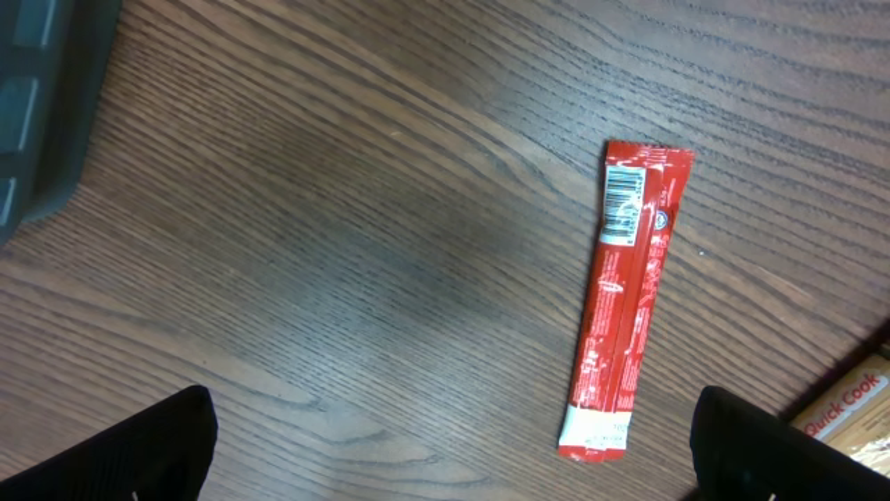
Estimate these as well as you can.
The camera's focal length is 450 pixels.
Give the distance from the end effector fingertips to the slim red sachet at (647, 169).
About 5.6 inches straight-line.
